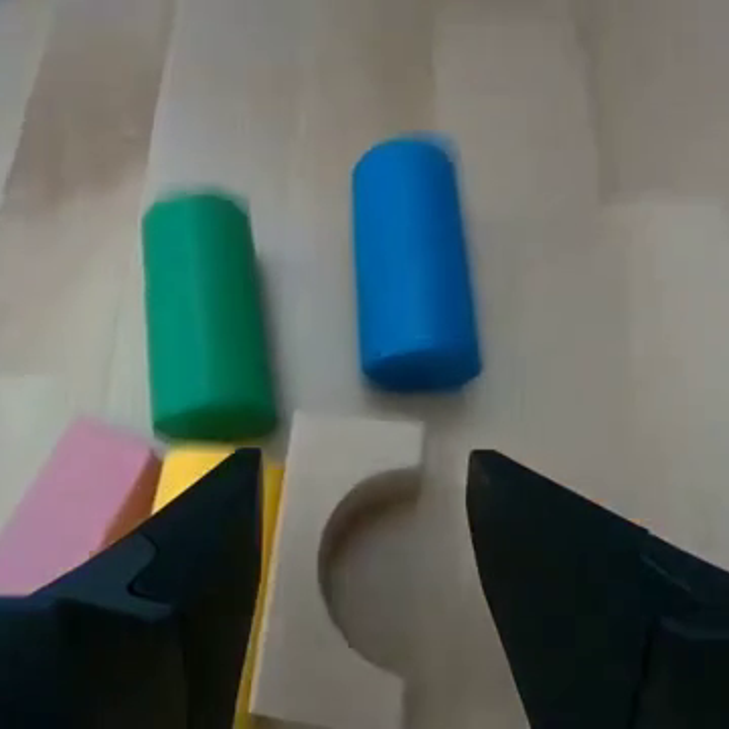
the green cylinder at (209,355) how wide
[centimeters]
Just about 3cm.
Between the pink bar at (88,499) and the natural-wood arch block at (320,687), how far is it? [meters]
Somewhere around 0.07m.
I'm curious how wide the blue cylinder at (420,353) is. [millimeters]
Around 26mm, I'd say.
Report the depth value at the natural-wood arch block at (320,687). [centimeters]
12cm.
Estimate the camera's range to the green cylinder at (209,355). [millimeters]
Around 149mm.
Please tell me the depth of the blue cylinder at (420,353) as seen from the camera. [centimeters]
15cm.
